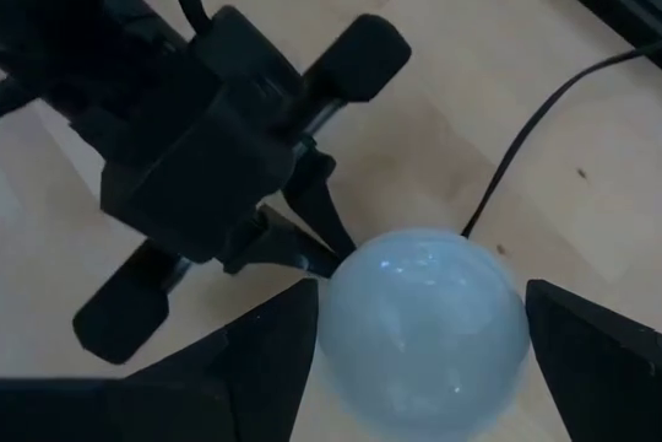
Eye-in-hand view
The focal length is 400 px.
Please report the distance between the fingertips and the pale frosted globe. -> Approx. 0.5 in
